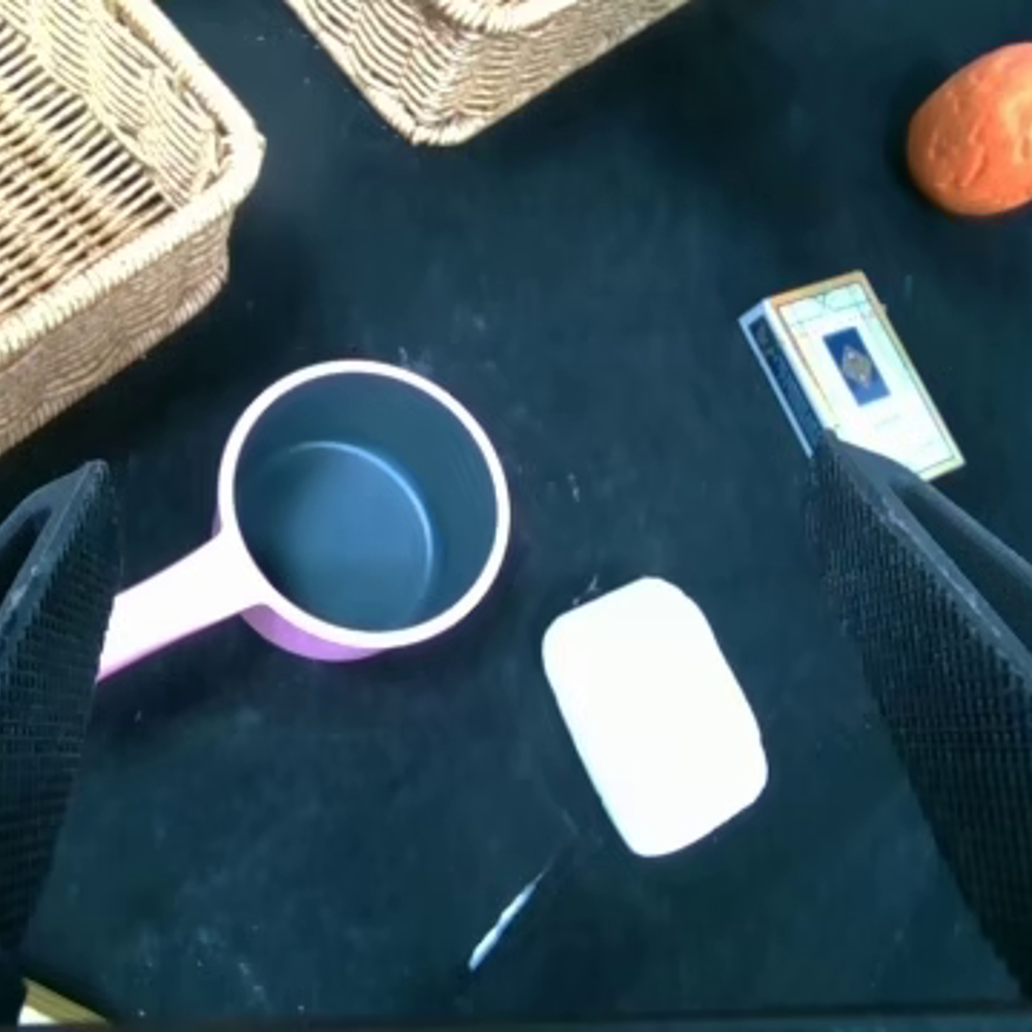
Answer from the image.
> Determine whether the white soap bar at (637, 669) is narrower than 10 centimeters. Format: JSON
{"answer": true}
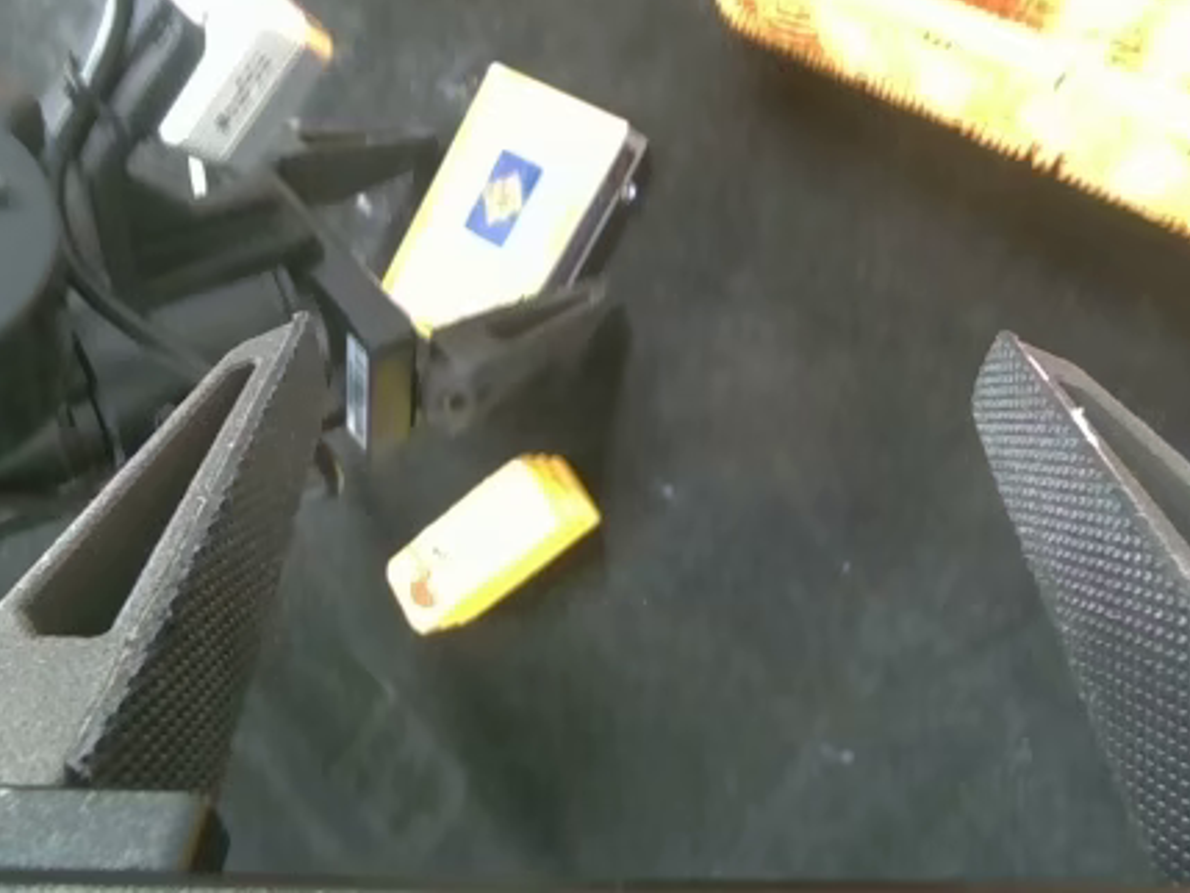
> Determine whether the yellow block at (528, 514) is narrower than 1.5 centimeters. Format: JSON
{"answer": false}
